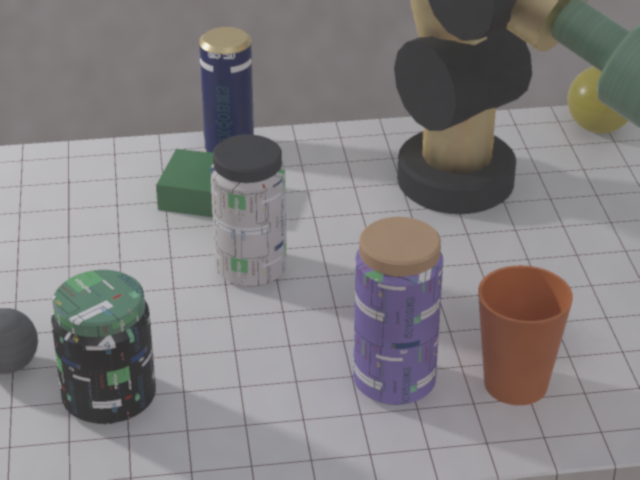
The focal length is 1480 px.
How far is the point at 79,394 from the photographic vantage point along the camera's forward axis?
1210 mm

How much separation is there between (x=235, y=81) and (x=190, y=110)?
1.544ft

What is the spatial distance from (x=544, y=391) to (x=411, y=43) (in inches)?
14.57

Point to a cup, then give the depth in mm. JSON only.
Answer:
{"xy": [519, 343], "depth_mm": 1201}

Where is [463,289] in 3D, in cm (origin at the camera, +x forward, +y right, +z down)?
(138.1, 13.4, 4.6)

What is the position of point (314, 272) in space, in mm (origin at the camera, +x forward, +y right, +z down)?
(1402, -5, 31)

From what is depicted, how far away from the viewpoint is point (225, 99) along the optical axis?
1512 mm

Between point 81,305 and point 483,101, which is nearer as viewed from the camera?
point 81,305

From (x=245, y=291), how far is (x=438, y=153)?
0.816 feet

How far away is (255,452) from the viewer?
1.205 metres

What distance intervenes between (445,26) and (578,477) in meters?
0.402

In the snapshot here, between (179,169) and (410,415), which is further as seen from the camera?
(179,169)

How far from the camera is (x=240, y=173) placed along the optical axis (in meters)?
1.306

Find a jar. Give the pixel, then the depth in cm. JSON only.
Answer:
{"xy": [103, 346], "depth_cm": 117.6}

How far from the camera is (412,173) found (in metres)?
1.480

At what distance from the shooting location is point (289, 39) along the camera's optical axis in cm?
192.4

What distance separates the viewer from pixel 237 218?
4.372ft

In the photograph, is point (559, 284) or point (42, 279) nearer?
point (559, 284)

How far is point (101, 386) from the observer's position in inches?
47.24
